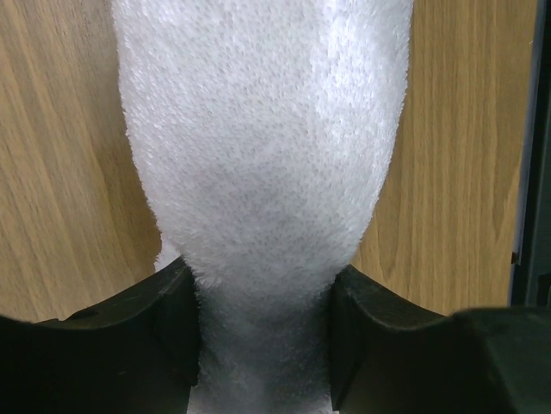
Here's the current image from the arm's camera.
[request] How far is it from the strip @ 263,172 over to the point at 175,300?
[reply] Best guess: 4.2 cm.
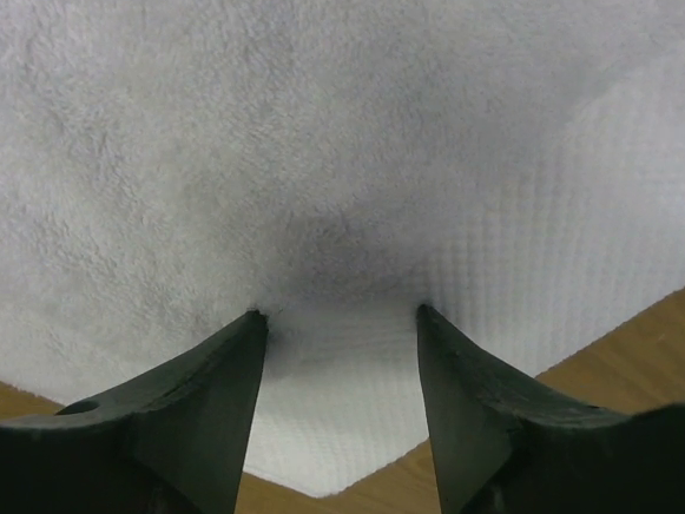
[request] How far is it from the cloth @ 331,150 over to the point at 216,132?
[reply] Best guess: 2.8 cm.
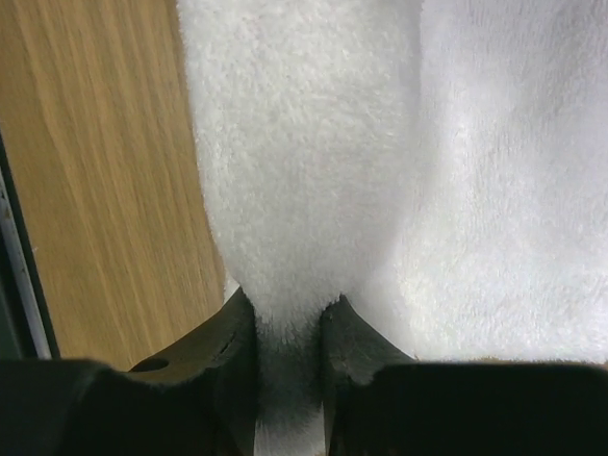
[request] How far is it from the point at 285,140 over to the towel @ 305,170?
[reply] Best guess: 1.0 cm.
